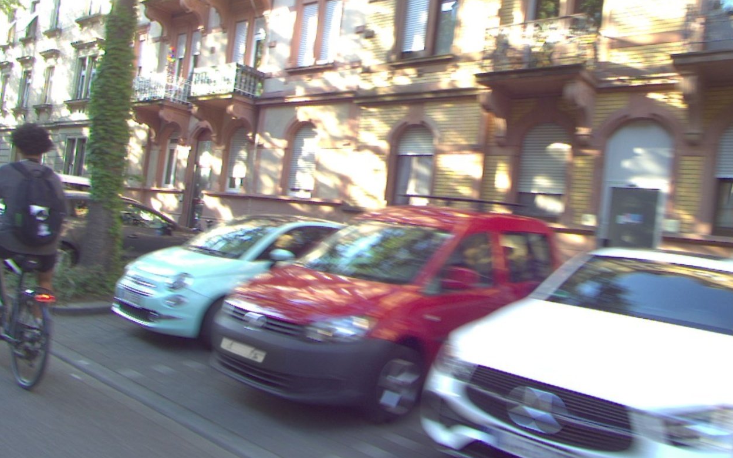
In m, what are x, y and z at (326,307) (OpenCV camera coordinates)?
(-0.30, 0.58, 4.47)

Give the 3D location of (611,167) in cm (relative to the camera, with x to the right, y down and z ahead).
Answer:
(475, -115, 1089)

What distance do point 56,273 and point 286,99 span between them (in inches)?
487

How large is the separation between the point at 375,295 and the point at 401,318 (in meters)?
0.28

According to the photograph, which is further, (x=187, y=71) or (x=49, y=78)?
(x=49, y=78)

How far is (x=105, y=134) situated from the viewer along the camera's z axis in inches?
341

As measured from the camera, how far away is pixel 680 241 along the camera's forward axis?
32.0ft

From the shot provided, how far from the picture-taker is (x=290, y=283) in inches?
197

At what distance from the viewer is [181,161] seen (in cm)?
2079

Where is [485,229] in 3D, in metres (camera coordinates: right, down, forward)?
(1.20, 0.01, 5.75)

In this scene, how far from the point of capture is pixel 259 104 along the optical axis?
17.7 m

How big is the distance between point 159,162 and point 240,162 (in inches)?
180

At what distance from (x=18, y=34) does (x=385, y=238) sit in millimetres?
33012

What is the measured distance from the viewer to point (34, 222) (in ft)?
15.0

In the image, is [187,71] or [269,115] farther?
[187,71]

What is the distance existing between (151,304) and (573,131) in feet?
28.0

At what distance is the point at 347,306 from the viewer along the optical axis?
448 centimetres

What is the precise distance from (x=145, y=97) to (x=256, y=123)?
16.5 ft

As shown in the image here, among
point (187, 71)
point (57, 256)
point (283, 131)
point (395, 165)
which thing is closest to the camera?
point (57, 256)

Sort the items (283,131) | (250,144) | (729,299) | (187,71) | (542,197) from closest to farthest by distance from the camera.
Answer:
1. (729,299)
2. (542,197)
3. (283,131)
4. (250,144)
5. (187,71)

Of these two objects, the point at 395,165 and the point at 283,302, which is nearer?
the point at 283,302

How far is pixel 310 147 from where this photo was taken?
54.2 ft

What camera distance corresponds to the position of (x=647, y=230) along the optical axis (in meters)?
10.3
